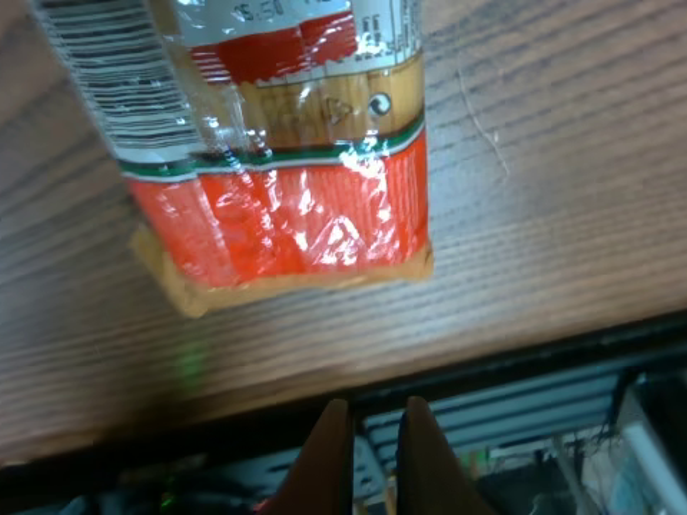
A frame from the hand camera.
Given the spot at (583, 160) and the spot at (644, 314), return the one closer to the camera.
The spot at (583, 160)
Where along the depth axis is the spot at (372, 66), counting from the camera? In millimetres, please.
103 millimetres
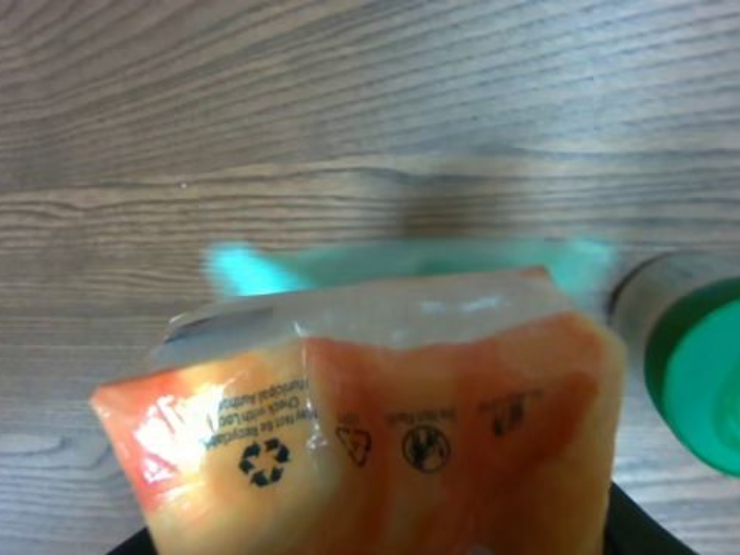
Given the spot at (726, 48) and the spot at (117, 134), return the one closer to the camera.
The spot at (726, 48)
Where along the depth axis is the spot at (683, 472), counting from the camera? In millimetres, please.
244 millimetres
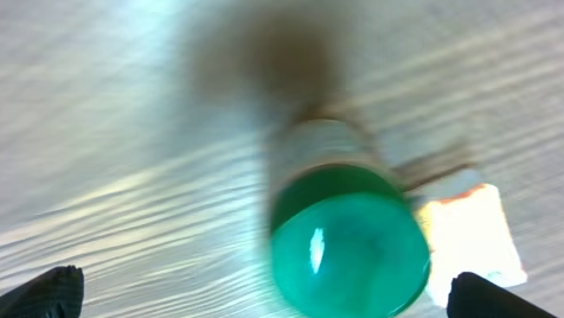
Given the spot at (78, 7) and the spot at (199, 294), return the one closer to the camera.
The spot at (78, 7)
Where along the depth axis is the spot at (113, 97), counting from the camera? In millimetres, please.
206 millimetres
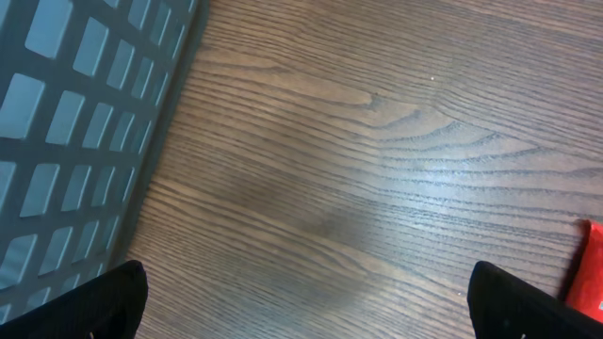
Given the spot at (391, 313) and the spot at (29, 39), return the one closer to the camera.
The spot at (29, 39)
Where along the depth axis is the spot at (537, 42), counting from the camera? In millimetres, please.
240 millimetres
